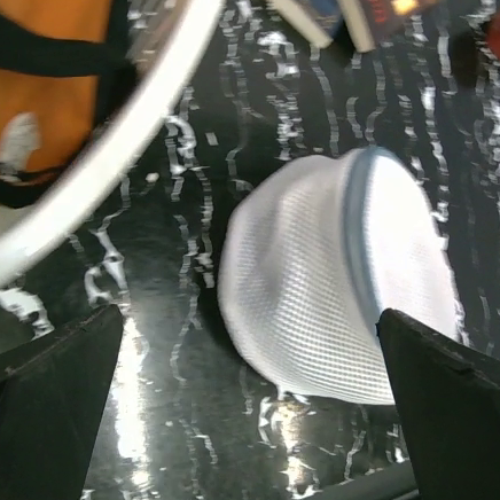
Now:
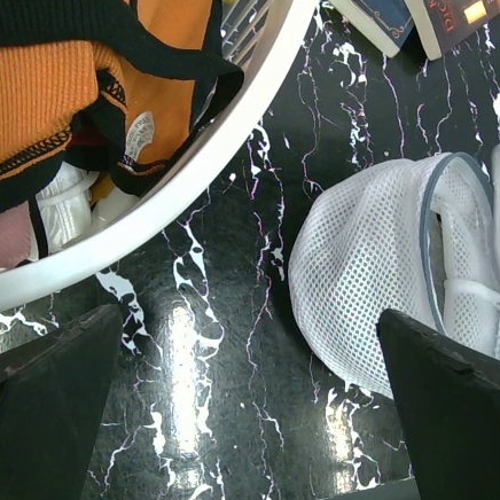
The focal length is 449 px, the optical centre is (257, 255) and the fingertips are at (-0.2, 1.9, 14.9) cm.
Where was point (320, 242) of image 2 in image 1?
[251, 245]
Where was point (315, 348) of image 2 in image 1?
[248, 356]
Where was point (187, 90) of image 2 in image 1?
[86, 87]
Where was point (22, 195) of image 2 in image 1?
out of view
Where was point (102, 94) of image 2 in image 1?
out of view
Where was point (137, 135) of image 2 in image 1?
[17, 140]
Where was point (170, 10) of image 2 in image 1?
out of view
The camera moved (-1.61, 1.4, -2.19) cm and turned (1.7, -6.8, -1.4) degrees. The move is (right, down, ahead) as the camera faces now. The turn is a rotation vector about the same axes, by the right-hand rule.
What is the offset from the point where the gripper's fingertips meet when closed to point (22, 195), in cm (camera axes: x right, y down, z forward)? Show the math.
In image 1: out of view, so can't triangulate
Depth by eye ≈ 15.7 cm
Right of the camera = (x − centre x) × depth ÷ focal length = (22 − 257) × 15.7 ÷ 449 = -8.2 cm
Down from the camera = (y − centre y) × depth ÷ focal length = (195 − 255) × 15.7 ÷ 449 = -2.1 cm
From the fingertips = (right, down, depth) − fingertips = (-8.2, -2.1, 15.7) − (-0.2, 1.9, 14.9) = (-8.0, -4.0, 0.8) cm
Between the fingers? no
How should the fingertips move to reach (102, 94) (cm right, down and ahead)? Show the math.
In image 1: out of view, so can't triangulate
Depth by eye ≈ 15.1 cm
Right of the camera = (x − centre x) × depth ÷ focal length = (102 − 257) × 15.1 ÷ 449 = -5.2 cm
Down from the camera = (y − centre y) × depth ÷ focal length = (94 − 255) × 15.1 ÷ 449 = -5.4 cm
From the fingertips = (right, down, depth) − fingertips = (-5.2, -5.4, 15.1) − (-0.2, 1.9, 14.9) = (-5.0, -7.3, 0.2) cm
Between the fingers? no
